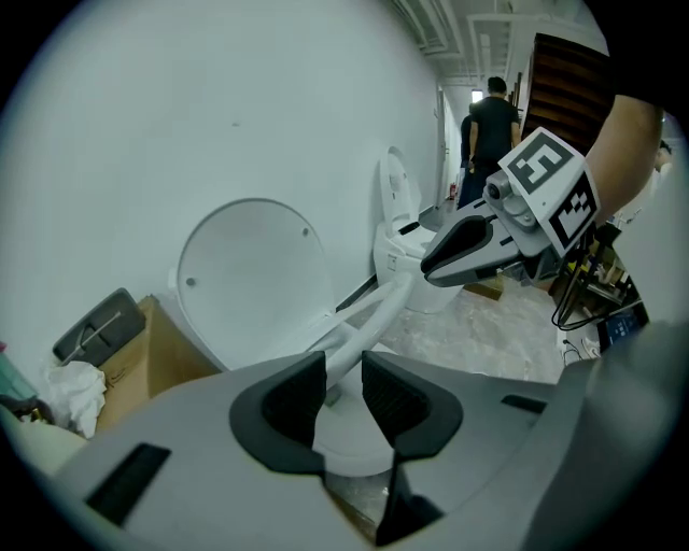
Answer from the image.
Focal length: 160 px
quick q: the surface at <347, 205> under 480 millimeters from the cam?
no
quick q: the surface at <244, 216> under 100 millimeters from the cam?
no
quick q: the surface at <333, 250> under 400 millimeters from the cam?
no
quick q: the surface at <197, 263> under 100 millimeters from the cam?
no
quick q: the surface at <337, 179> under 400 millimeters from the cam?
no
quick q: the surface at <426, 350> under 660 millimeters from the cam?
no
